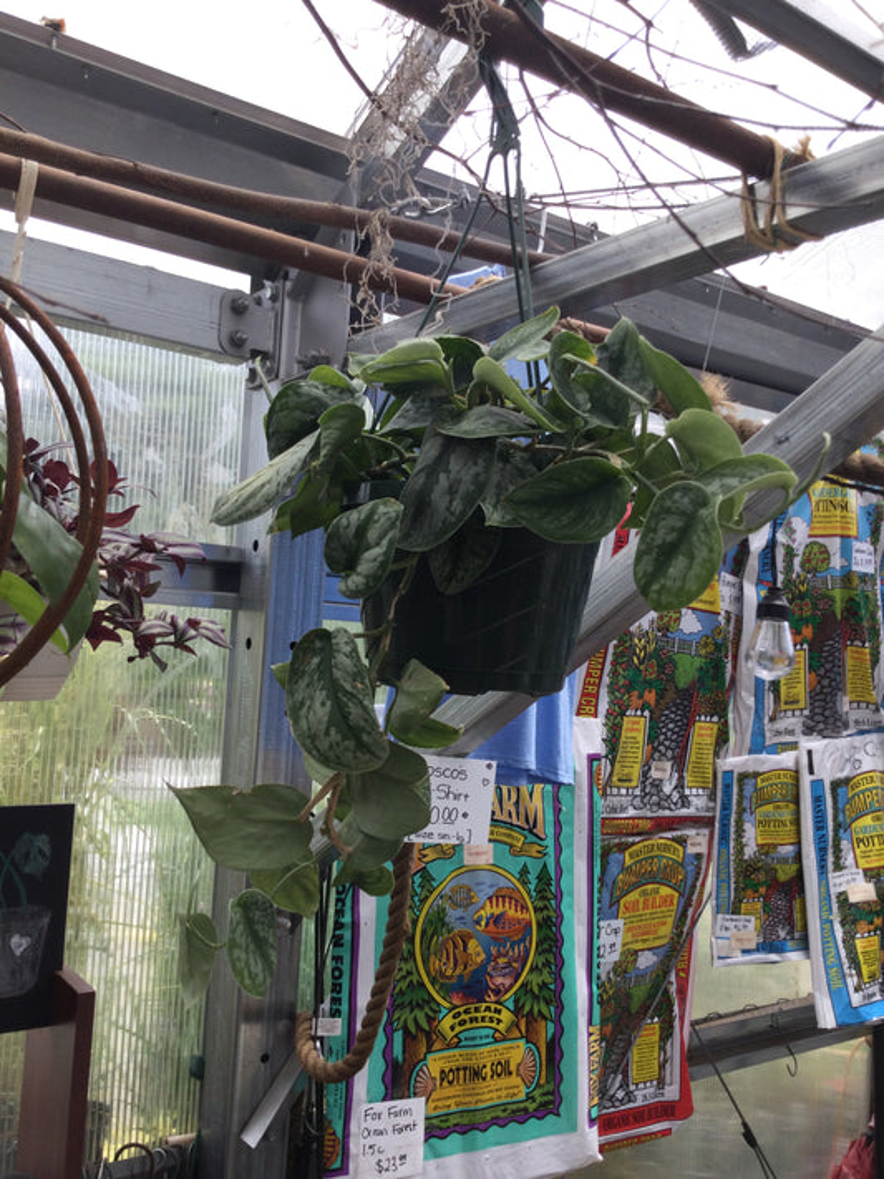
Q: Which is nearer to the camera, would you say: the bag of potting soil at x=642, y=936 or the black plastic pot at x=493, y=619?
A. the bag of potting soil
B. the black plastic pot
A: B
